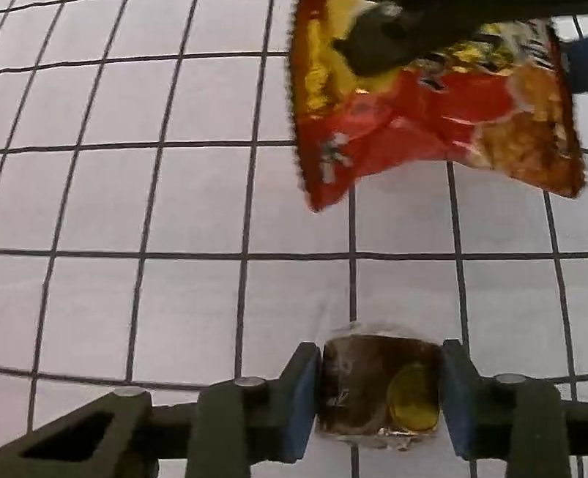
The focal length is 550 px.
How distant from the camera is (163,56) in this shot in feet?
0.76

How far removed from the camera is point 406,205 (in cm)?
19.5

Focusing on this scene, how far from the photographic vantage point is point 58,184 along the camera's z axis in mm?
208

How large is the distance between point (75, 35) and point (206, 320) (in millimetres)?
160

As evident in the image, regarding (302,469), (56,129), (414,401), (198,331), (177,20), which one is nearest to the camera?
(414,401)

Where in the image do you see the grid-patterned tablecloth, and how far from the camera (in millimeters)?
[92,103], 224 millimeters

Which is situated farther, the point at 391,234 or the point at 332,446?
the point at 391,234

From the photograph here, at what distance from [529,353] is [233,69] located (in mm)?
163

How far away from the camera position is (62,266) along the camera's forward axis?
0.636 feet

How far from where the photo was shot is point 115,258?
0.19m

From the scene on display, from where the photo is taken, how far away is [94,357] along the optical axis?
0.18 meters

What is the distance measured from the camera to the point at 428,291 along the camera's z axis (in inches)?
7.14

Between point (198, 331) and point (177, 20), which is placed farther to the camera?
point (177, 20)

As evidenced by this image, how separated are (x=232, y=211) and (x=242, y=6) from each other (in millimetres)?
108

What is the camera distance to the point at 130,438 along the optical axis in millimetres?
84

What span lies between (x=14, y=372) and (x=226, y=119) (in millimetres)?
127

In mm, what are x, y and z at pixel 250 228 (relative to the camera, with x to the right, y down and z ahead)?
(-16, -4, 195)

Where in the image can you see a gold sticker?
(415, 398)

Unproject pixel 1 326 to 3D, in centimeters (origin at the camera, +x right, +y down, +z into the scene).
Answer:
(-11.2, 3.3, 18.5)
